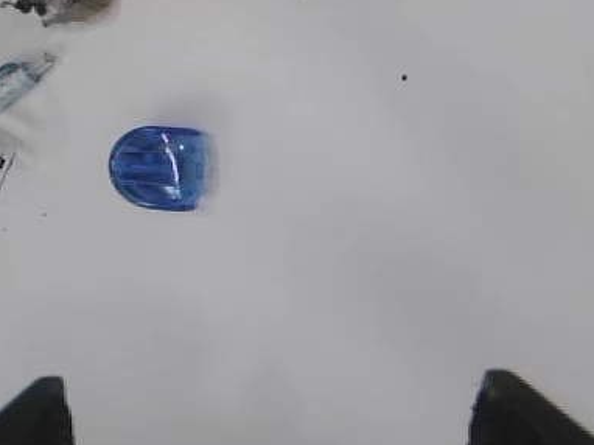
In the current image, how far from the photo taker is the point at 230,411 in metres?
0.35

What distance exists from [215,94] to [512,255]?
0.475ft

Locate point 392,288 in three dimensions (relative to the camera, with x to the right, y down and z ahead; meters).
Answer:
(0.041, 0.029, 0.330)

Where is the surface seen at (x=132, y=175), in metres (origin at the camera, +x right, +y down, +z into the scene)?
(-0.071, -0.021, 0.330)

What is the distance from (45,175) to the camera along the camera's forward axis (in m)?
0.36

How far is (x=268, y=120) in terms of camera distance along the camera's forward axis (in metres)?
0.33

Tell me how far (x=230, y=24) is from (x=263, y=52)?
0.02 m

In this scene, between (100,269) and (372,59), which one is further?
(100,269)

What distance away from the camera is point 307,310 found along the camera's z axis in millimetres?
338

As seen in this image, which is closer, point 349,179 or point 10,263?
point 349,179

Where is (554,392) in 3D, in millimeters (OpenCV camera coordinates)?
(107, 71, 321)

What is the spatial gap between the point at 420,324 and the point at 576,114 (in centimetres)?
10.6

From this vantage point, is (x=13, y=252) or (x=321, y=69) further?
(x=13, y=252)

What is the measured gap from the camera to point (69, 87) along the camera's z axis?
0.35m

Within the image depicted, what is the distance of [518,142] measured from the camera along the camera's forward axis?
12.38 inches

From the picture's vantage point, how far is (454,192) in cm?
32.1

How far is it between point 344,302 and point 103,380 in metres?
0.12

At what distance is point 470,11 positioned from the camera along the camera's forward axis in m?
0.31

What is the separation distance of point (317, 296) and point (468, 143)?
0.300 feet

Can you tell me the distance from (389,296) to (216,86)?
0.391 ft

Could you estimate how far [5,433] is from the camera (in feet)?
0.31
